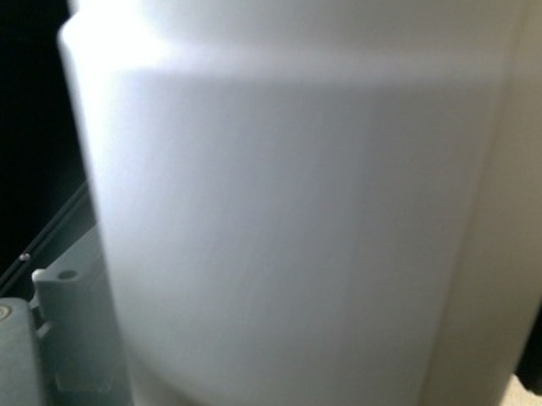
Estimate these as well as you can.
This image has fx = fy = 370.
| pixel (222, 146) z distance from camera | 4cm |
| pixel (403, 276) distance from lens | 5cm |
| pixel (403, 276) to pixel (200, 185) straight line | 3cm |
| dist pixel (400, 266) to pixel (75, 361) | 6cm |
